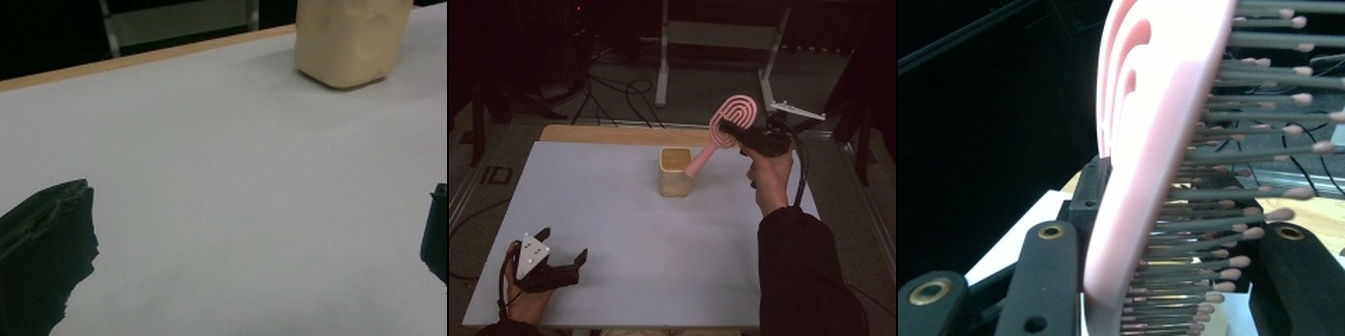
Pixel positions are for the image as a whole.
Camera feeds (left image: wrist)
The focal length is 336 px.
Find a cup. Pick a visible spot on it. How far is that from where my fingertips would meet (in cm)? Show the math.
Where the fingertips would meet: at (255, 204), depth ≈ 11.4 cm
Cup: at (350, 39), depth ≈ 29.3 cm
Forward = object depth − fingertip depth = 29.3 − 11.4 = 17.9 cm
Right of the fingertips ≈ 10.0 cm
Down from the fingertips ≈ -13.3 cm
Distance = √(forward² + right² + down²) = √(17.9² + 10.0² + (-13.3)²) = 24.4 cm
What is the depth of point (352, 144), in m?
0.259
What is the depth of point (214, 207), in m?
0.212
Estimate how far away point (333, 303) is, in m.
0.159
